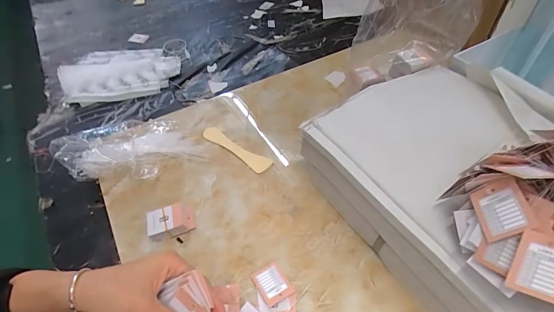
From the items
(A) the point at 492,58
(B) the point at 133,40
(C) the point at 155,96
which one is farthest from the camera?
(B) the point at 133,40

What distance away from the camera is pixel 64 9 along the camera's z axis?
44.23 inches

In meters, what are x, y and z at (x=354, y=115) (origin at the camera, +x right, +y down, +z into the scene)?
(0.125, -0.065, 0.512)

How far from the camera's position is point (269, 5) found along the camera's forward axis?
3.441 feet

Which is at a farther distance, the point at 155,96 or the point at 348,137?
the point at 155,96

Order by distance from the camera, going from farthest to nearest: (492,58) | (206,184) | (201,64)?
(201,64), (492,58), (206,184)

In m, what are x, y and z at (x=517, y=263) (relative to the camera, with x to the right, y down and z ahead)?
(0.194, 0.086, 0.254)

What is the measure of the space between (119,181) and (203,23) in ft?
2.251

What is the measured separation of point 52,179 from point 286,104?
0.448 m

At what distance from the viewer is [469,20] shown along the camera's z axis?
0.469 meters

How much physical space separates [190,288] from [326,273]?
19.4cm

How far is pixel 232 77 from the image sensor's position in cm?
78.3

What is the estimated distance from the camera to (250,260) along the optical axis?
0.434 meters

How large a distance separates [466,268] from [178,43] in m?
0.871

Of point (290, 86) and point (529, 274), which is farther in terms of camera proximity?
point (290, 86)

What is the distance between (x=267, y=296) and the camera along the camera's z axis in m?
0.395

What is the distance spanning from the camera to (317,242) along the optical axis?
1.459ft

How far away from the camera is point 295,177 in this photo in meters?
0.523

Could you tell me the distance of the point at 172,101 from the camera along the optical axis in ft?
2.316

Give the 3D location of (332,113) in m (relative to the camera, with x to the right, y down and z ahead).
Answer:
(0.085, -0.065, 0.485)

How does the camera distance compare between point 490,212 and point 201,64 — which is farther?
point 201,64

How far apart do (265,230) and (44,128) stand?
0.527m

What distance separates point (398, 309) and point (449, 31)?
415 mm
